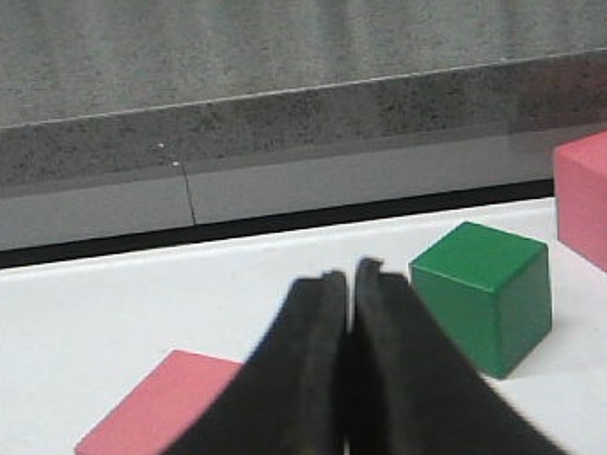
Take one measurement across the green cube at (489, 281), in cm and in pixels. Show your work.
Real size: about 6.5 cm
Opposite edges: (447, 235), (541, 339)
Size in pixels = sqrt((541 - 447)^2 + (339 - 235)^2) = 140 px
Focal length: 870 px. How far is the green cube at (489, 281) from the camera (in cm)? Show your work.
Distance from the camera = focal length * real size / size in pixels = 870 * 6.5 / 140 = 40.4 cm
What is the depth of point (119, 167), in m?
0.545
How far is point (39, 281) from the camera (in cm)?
54.6
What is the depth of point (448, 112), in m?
0.530
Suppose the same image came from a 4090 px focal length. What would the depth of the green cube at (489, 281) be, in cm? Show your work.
Distance from the camera = focal length * real size / size in pixels = 4090 * 6.5 / 140 = 189.9 cm
